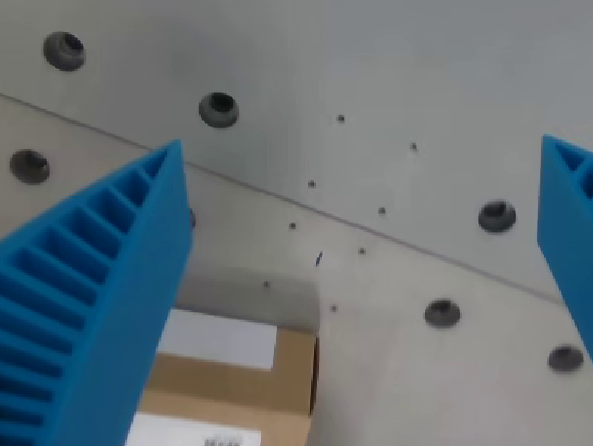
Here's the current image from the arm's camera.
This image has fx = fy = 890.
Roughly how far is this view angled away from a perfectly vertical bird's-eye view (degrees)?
~30°
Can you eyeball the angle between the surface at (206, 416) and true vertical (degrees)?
~88°
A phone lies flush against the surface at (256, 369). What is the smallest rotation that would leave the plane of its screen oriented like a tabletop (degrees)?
~88°
